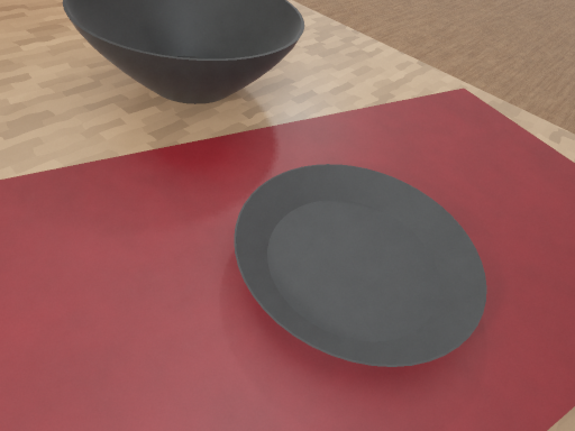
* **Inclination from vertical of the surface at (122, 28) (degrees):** 42°
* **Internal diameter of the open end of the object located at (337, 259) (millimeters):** 183mm
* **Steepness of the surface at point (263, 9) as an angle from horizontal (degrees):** 57°
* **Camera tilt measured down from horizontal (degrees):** 45°
